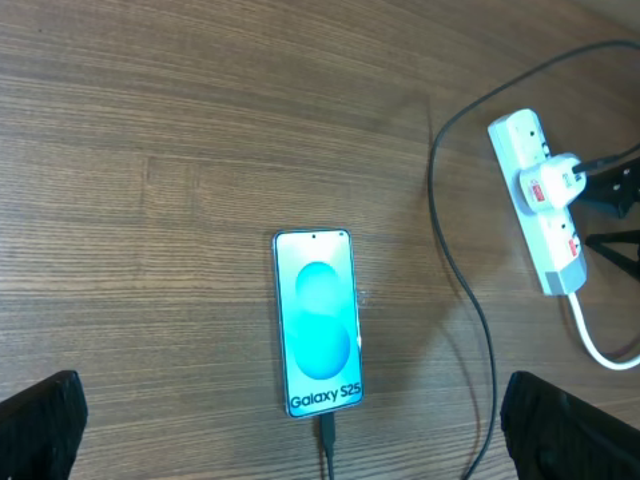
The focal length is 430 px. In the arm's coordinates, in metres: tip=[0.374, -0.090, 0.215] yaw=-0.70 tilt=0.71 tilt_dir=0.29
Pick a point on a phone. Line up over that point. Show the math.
Phone: pixel (314, 260)
Spot straight below the gripper: (156, 320)
Offset right in the picture ≈ 0.120 m
Offset up in the picture ≈ 0.047 m
Picture right, in the arm's axes = (cos(yaw), sin(yaw)) = (cos(-0.70), sin(-0.70)) = (0.765, -0.644)
Picture up, in the arm's axes = (-sin(yaw), cos(yaw)) = (0.644, 0.765)
Move = offset right × picture right + offset up × picture up = 0.120 × (0.765, -0.644) + 0.047 × (0.644, 0.765) = (0.122, -0.041) m
New position = tip + move = (0.374, -0.090) + (0.122, -0.041) = (0.496, -0.131) m
Length of the move = √(0.122² + (-0.041)²) = 0.129 m
Lined up before the move (within 0.02 m)? 0.129 ≥ 0.02, so no
